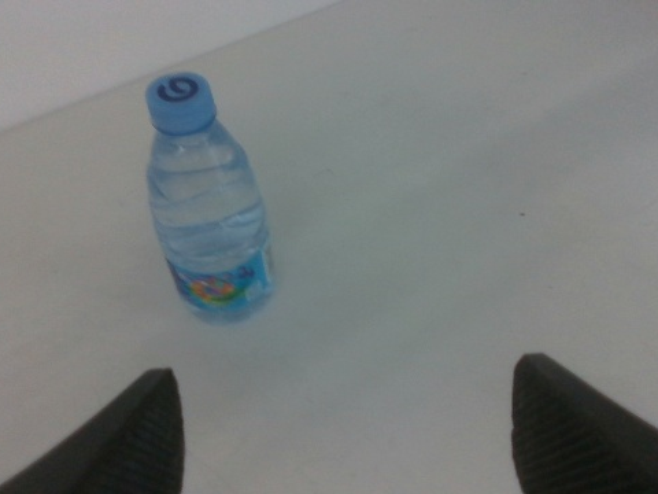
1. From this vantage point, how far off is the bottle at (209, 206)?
It's roughly 33.7 cm from the lens.
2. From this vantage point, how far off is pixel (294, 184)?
It's roughly 49.8 cm from the lens.
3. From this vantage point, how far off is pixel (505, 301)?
It's roughly 41.0 cm from the lens.
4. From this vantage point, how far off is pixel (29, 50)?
It's roughly 53.2 cm from the lens.
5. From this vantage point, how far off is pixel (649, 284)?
It's roughly 41.3 cm from the lens.
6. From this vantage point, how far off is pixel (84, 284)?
It's roughly 43.9 cm from the lens.
